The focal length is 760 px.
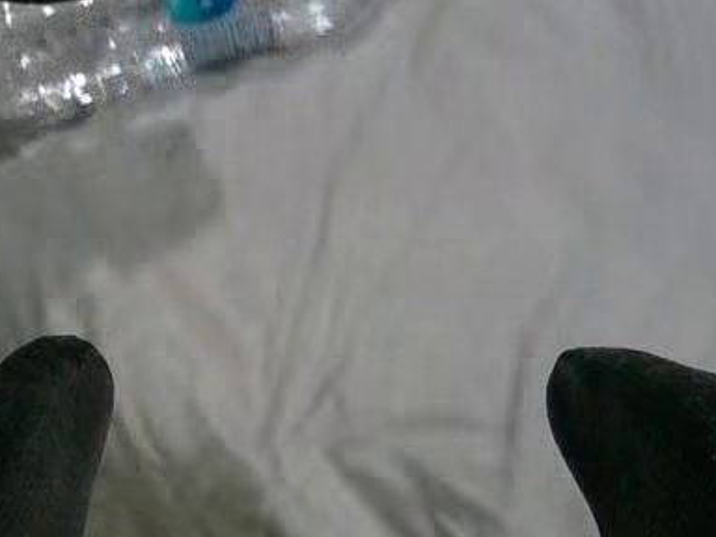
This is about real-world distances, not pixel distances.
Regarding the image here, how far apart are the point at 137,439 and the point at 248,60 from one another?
0.164 metres

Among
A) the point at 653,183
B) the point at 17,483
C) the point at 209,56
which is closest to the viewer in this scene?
the point at 17,483

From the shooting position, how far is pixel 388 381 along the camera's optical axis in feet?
0.872

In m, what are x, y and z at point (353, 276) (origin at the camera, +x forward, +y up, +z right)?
(0.280, -0.004, -0.002)

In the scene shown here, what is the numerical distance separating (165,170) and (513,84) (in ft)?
0.467

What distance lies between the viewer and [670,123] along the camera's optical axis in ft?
0.937

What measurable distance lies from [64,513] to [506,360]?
7.81 inches

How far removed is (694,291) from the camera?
0.258 metres

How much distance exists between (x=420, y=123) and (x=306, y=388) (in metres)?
0.112

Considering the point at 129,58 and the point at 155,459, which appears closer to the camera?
the point at 155,459

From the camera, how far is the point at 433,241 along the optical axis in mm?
280

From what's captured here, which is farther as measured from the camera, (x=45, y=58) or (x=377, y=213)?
(x=45, y=58)

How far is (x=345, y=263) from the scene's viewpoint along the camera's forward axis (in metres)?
0.282

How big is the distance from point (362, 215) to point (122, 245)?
0.323 ft

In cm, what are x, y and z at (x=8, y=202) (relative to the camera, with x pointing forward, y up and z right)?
(31.5, 2.9, -15.1)

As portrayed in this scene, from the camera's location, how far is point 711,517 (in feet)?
0.233

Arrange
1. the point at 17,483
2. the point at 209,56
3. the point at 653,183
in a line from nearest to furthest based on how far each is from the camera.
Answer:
the point at 17,483, the point at 653,183, the point at 209,56

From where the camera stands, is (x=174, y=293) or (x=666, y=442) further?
(x=174, y=293)

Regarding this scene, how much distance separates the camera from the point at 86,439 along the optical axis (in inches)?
3.56

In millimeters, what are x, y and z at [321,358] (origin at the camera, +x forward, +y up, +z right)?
(273, -33, -14)

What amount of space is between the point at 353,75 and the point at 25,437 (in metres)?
0.261

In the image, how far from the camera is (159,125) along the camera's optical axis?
1.038ft

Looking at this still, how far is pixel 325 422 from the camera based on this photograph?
0.879 feet
